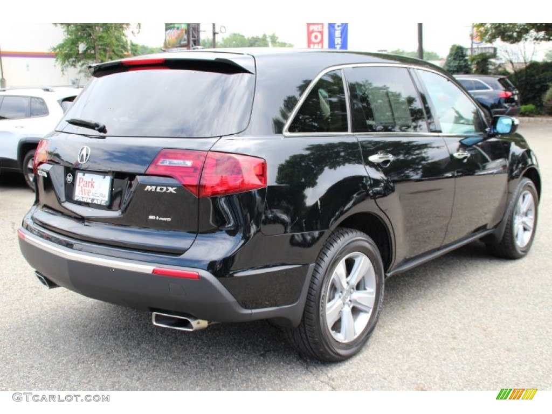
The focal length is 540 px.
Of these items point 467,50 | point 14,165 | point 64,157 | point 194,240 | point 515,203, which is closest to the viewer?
point 194,240

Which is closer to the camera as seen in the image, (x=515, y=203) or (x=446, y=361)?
(x=446, y=361)

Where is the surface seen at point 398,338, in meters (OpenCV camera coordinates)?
(0.79, 0.84, 3.49)

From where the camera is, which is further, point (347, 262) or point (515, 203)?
point (515, 203)

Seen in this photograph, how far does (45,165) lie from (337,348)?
2.00 metres

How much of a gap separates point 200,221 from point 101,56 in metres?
39.5

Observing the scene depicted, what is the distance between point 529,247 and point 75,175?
4288 millimetres

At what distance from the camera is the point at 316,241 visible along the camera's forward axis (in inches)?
111

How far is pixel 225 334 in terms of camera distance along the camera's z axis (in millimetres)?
3537

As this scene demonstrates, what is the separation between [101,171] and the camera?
282 centimetres

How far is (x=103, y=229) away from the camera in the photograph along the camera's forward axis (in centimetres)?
277

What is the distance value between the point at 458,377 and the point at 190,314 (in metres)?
1.53

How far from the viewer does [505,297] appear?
4188 mm

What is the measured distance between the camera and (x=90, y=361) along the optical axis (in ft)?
10.3

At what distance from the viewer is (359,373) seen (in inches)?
121

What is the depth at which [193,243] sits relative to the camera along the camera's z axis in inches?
101

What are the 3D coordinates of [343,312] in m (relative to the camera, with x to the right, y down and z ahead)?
(0.39, 0.61, 3.15)

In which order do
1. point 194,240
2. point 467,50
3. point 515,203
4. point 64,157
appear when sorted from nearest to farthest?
point 194,240
point 64,157
point 515,203
point 467,50

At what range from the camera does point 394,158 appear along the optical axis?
3.41 m

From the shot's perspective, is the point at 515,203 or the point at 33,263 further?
the point at 515,203

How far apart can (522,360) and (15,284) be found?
376 centimetres

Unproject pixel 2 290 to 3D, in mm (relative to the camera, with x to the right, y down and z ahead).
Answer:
(-2147, 654, 4266)

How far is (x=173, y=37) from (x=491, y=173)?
134ft
